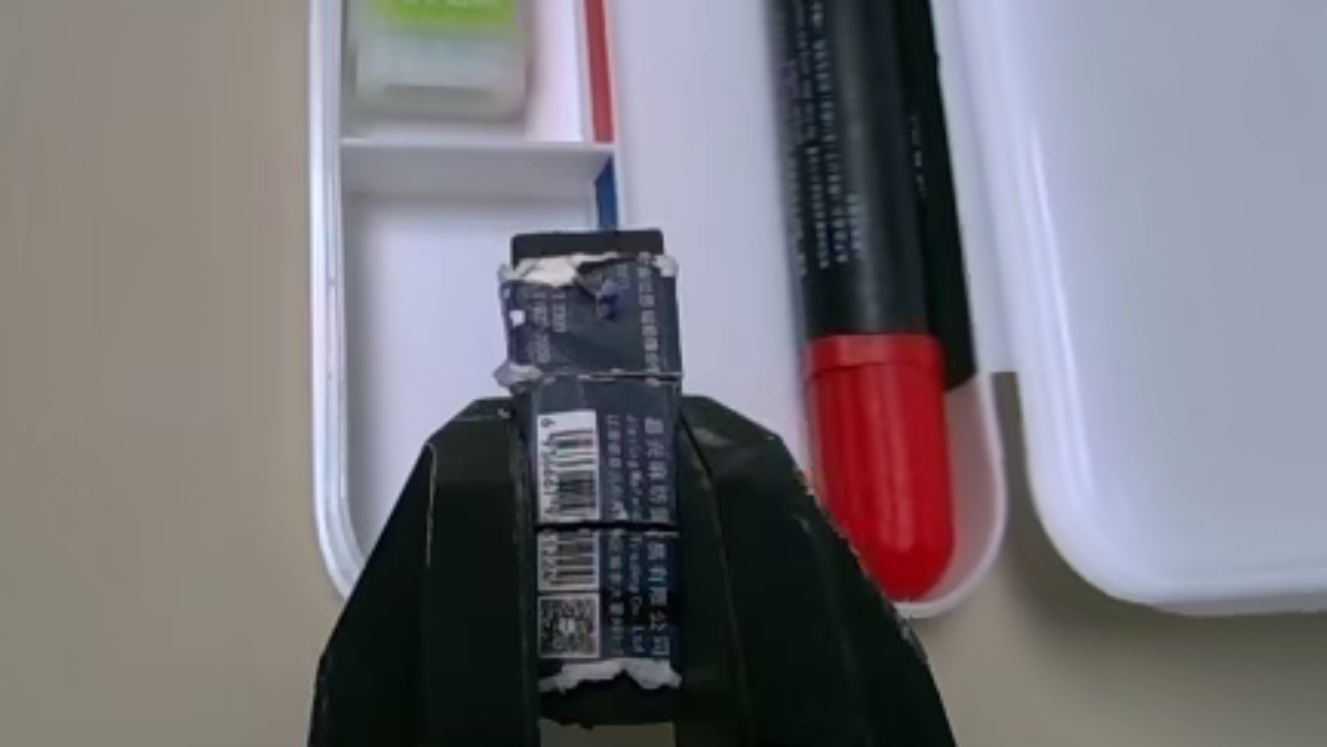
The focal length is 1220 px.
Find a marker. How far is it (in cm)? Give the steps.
Position in the image: (873, 370)
Edges: (789, 173), (909, 162)
Size in the image = sqrt((909 - 789)**2 + (173 - 162)**2) = 121 px
True size ~ 1.5 cm
Depth = focal length * true size / size in the image = 1220 * 1.5 / 121 = 15.1 cm
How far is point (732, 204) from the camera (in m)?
0.169
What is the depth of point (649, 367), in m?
0.114
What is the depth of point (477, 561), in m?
0.094
